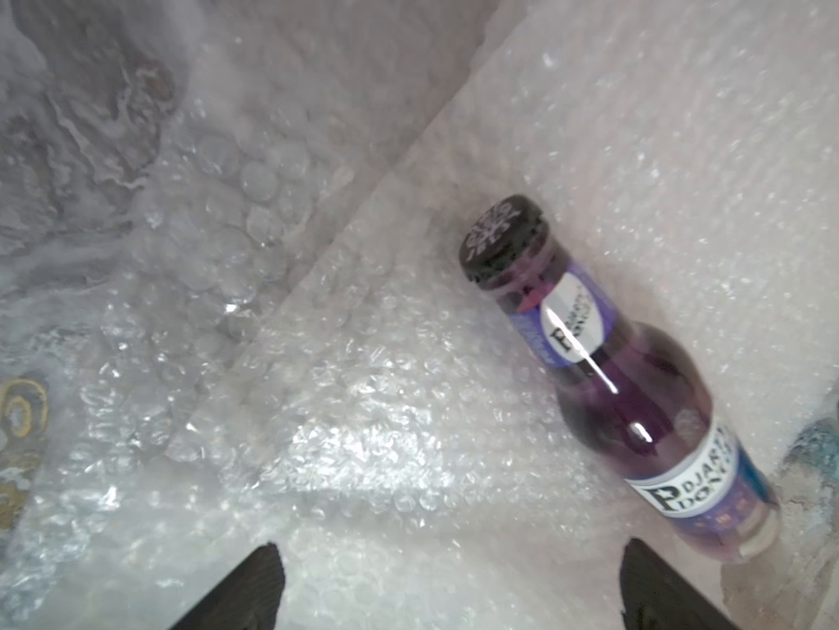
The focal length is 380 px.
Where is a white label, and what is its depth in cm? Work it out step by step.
Pixel: (573, 325)
Edge pixels: (548, 341), (594, 299)
Size in pixels = sqrt((594 - 548)^2 + (341 - 299)^2) = 62 px
True size ≈ 2.0 cm
Depth = focal length * true size / size in pixels = 380 * 2.0 / 62 = 12.3 cm
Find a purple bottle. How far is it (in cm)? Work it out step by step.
Pixel: (640, 410)
Edge pixels: (574, 432), (669, 337)
Size in pixels = sqrt((669 - 574)^2 + (432 - 337)^2) = 134 px
True size ≈ 5.0 cm
Depth = focal length * true size / size in pixels = 380 * 5.0 / 134 = 14.2 cm
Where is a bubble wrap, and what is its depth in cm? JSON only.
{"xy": [714, 138], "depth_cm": 17.4}
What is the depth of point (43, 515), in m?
0.111
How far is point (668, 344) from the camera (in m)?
0.144
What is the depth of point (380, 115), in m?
0.117
